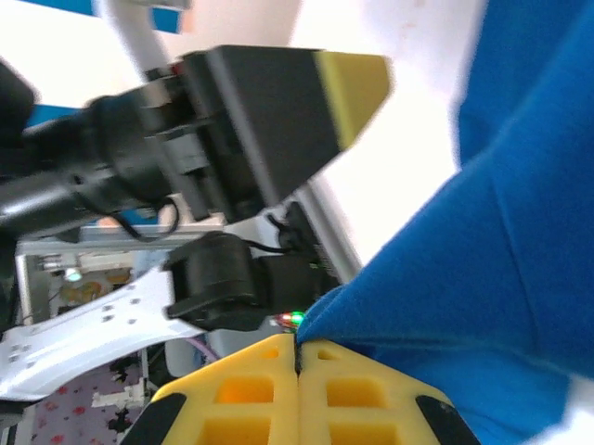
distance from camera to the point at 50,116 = 48 centimetres
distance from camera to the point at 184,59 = 12 centimetres
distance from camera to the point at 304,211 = 42 centimetres
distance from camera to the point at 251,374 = 7 centimetres
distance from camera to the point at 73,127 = 17 centimetres
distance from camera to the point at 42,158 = 17 centimetres
